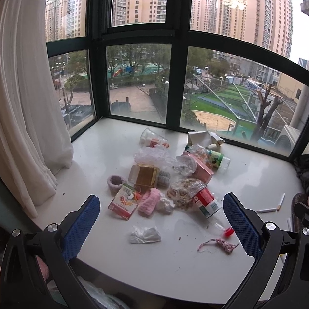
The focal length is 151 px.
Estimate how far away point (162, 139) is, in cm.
73.3
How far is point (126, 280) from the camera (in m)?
0.301
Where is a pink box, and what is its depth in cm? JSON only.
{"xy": [199, 166], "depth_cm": 58.7}
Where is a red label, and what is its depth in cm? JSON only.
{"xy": [208, 202], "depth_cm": 44.9}
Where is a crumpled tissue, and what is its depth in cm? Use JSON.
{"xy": [145, 235], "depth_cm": 40.7}
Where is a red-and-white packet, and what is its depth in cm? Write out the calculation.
Pixel: (123, 202)
Opposite edges: (115, 195), (135, 208)
Apparent size = sqrt((135 - 115)^2 + (208 - 195)^2) = 24 px
True size: about 8.2 cm
Distance = focal length * true size / apparent size = 151 * 8.2 / 24 = 51.6 cm
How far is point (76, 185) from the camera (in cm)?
54.7
